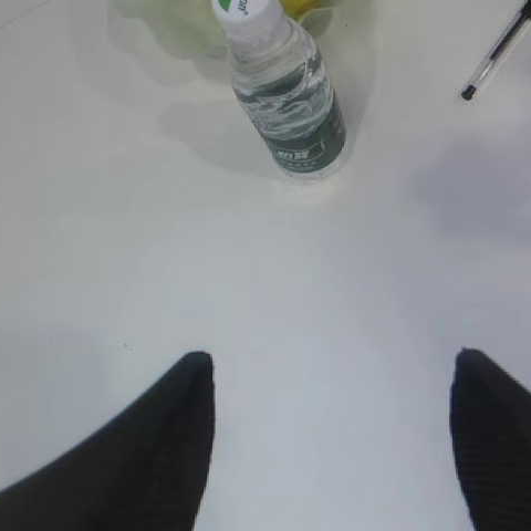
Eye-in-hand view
Is the gripper currently to the right of the bottle at pixel (289, 93), so that it must move left? Return a boolean.
Answer: True
How big a vertical shift, in the end effector's frame, aims the gripper at the bottle at pixel (289, 93)?
Answer: It's 1.7 inches up.
What's the approach distance from the fingertips to the bottle at pixel (289, 93)?
Answer: It's 8.8 inches.
